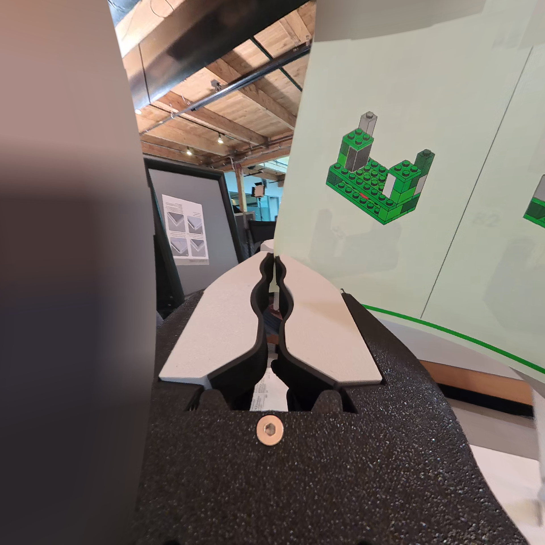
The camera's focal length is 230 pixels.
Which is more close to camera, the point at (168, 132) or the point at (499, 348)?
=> the point at (499, 348)
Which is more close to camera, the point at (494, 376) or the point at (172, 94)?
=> the point at (494, 376)
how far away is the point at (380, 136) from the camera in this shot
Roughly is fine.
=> 0.11 m
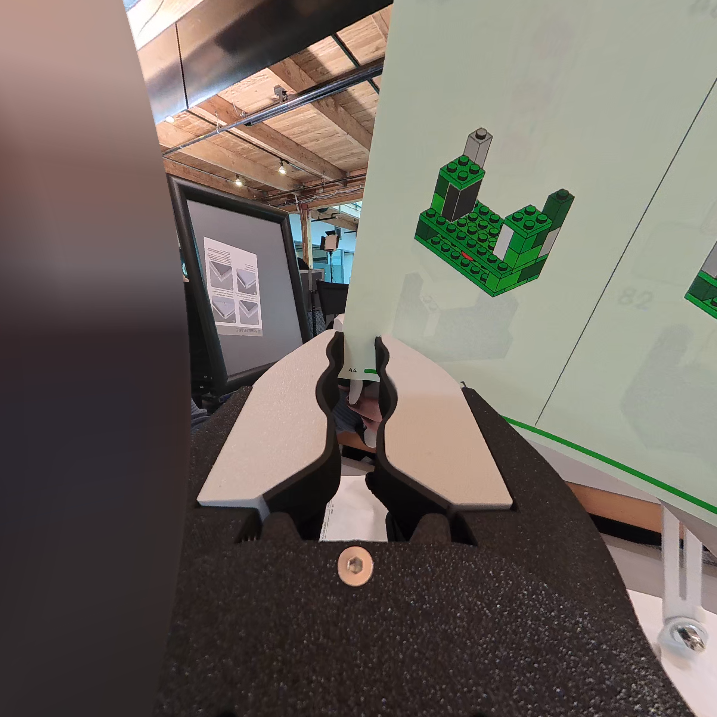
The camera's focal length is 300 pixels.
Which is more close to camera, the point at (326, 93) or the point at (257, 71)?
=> the point at (257, 71)
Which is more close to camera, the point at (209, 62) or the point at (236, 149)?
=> the point at (209, 62)
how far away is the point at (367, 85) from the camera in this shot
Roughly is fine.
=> 3.39 m
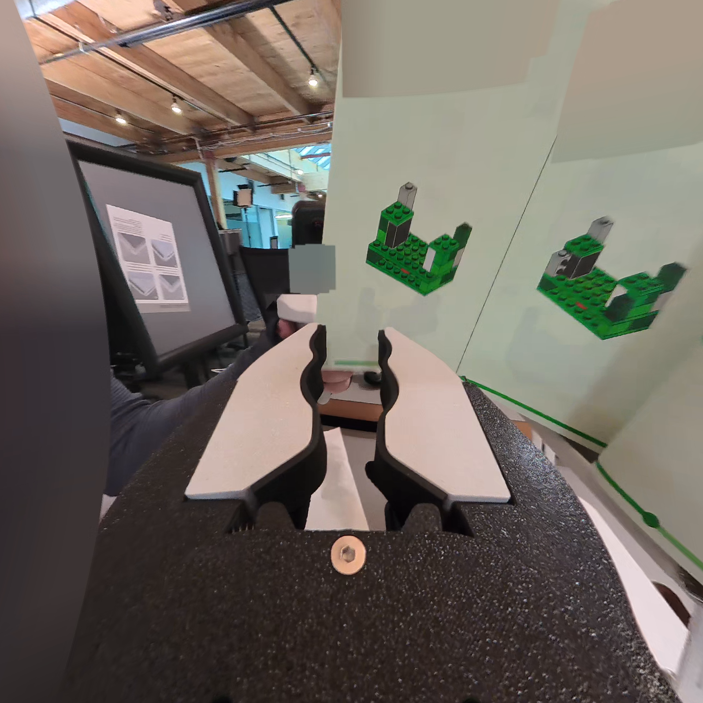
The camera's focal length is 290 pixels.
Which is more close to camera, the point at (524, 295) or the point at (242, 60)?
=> the point at (524, 295)
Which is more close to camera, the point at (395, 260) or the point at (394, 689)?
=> the point at (394, 689)
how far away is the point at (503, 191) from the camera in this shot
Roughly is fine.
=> 0.14 m
